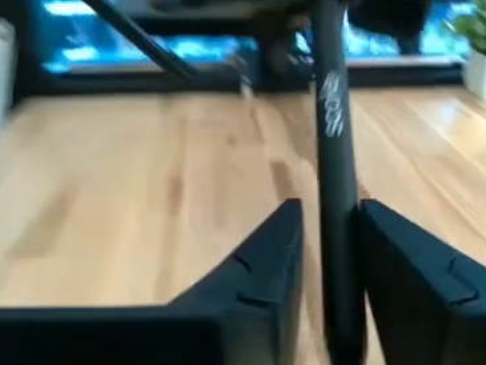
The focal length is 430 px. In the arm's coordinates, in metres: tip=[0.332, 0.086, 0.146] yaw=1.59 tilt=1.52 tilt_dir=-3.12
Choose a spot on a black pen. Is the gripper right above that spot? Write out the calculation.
Black pen: pixel (333, 141)
Where the gripper would land: (334, 217)
Gap right in the picture ≈ -0.001 m
Gap up in the picture ≈ 0.009 m
Picture right, in the arm's axes = (cos(yaw), sin(yaw)) = (cos(1.59), sin(1.59)) = (-0.019, 1.000)
Picture up, in the arm's axes = (-sin(yaw), cos(yaw)) = (-1.000, -0.019)
Move = gap right × picture right + gap up × picture up = -0.001 × (-0.019, 1.000) + 0.009 × (-1.000, -0.019) = (-0.009, -0.001) m
Target = tip + move = (0.332, 0.086) + (-0.009, -0.001) = (0.323, 0.085) m
Distance to move = √((-0.009)² + (-0.001)²) = 0.009 m
Lined up (within 0.02 m)? 0.009 < 0.02, so yes
